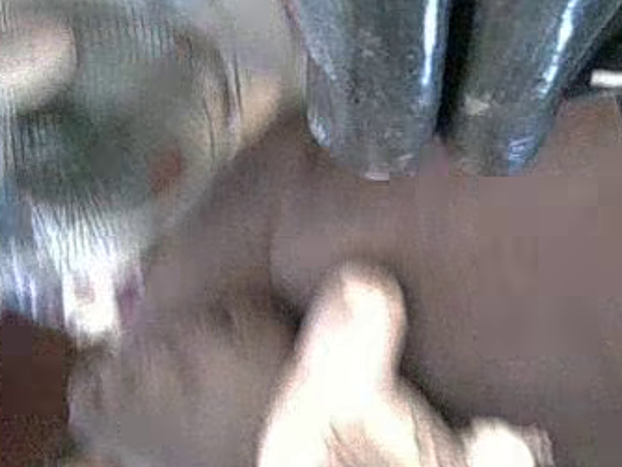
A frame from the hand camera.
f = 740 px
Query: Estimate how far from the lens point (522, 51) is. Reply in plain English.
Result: Roughly 6.5 centimeters from the viewpoint.
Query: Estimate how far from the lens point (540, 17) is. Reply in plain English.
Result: Roughly 6.1 centimeters from the viewpoint.
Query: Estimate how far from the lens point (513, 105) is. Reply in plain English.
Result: Roughly 7.3 centimeters from the viewpoint.
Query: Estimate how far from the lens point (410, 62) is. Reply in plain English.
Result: Roughly 6.7 centimeters from the viewpoint.
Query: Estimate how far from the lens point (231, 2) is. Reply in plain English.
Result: Roughly 86.3 centimeters from the viewpoint.
